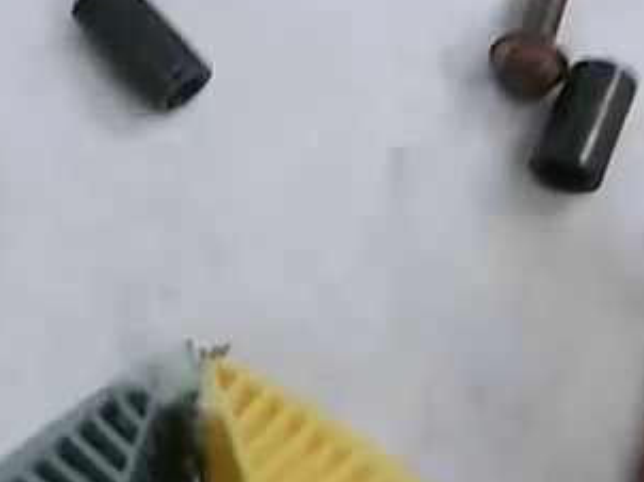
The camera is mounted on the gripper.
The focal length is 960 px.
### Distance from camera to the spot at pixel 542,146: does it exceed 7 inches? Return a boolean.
true

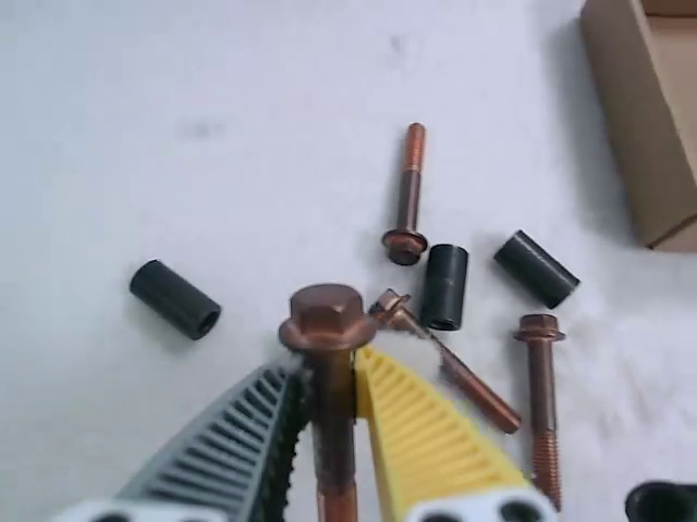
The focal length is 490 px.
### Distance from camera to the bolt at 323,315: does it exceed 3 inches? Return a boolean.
true

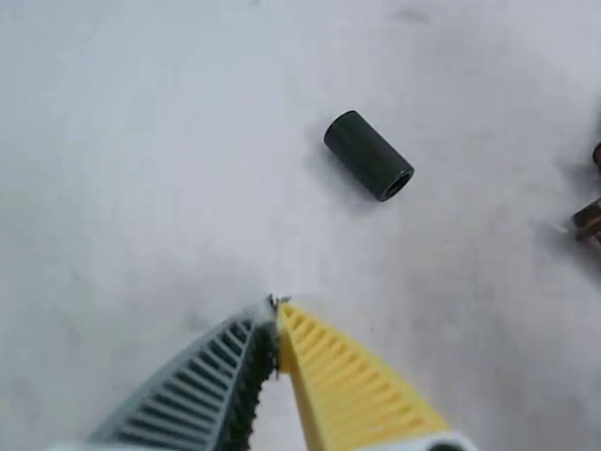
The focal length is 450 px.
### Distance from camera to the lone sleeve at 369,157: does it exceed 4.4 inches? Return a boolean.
true

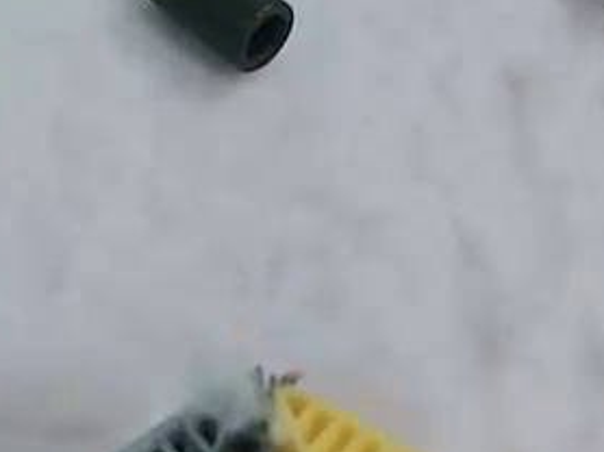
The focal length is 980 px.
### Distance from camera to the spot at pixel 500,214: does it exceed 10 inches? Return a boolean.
false

